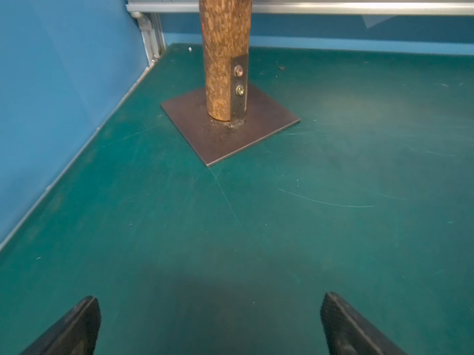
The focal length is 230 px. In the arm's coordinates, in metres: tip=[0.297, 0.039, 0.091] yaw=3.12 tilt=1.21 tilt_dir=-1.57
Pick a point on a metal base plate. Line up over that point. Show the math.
Metal base plate: at (227, 132)
Where the gripper would land: (219, 326)
Error right in the picture: about 0.015 m
Error up in the picture: about 0.195 m
Picture right, in the arm's axes = (cos(yaw), sin(yaw)) = (cos(3.12), sin(3.12)) = (-1.000, 0.022)
Picture up, in the arm's axes = (-sin(yaw), cos(yaw)) = (-0.022, -1.000)
Move = error right * picture right + error up * picture up = 0.015 * (-1.000, 0.022) + 0.195 * (-0.022, -1.000) = (-0.019, -0.195) m
New position = tip + move = (0.297, 0.039) + (-0.019, -0.195) = (0.278, -0.156) m
Distance to move = sqrt((-0.019)^2 + (-0.195)^2) = 0.196 m
Lined up before moving (within 0.02 m)? 0.196 >= 0.02, so no
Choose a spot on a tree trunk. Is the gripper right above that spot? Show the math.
Tree trunk: at (227, 34)
Where the gripper would land: (219, 326)
Error right in the picture: about 0.016 m
Error up in the picture: about 0.213 m
Picture right, in the arm's axes = (cos(yaw), sin(yaw)) = (cos(3.12), sin(3.12)) = (-1.000, 0.022)
Picture up, in the arm's axes = (-sin(yaw), cos(yaw)) = (-0.022, -1.000)
Move = error right * picture right + error up * picture up = 0.016 * (-1.000, 0.022) + 0.213 * (-0.022, -1.000) = (-0.021, -0.213) m
New position = tip + move = (0.297, 0.039) + (-0.021, -0.213) = (0.276, -0.174) m
Distance to move = sqrt((-0.021)^2 + (-0.213)^2) = 0.214 m
Lined up (within 0.02 m)? 0.214 >= 0.02, so no
